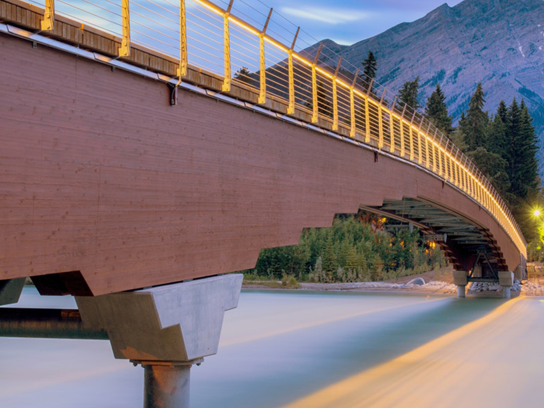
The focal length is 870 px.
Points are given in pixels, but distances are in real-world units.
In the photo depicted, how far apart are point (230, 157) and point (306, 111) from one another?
3.91m

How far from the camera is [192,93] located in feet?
42.1

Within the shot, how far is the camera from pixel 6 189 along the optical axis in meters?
9.18

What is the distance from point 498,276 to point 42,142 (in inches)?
1756

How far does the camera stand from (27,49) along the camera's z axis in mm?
9480

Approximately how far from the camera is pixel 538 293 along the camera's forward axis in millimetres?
55909

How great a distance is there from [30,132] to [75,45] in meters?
1.32

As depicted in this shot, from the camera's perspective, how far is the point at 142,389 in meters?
19.5

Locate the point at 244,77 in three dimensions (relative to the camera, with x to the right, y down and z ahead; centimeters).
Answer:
(-53, -243, 1668)

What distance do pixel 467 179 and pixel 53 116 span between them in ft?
100

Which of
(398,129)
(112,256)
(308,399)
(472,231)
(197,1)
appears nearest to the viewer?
(112,256)

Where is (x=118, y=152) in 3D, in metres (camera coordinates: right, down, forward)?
(-1.95, -0.65, 11.04)

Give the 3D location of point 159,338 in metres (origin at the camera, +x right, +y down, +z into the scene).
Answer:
(-1.52, 1.82, 11.88)

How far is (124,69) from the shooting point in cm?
1111

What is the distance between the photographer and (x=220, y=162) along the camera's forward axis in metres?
13.7

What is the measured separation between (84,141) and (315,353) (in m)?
17.4

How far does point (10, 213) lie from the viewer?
9240 mm

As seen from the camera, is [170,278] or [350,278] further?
[350,278]

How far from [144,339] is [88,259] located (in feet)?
6.12

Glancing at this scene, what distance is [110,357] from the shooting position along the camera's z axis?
24.9 m

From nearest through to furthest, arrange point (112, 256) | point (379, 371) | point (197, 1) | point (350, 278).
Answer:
1. point (112, 256)
2. point (197, 1)
3. point (379, 371)
4. point (350, 278)

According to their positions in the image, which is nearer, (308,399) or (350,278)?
(308,399)
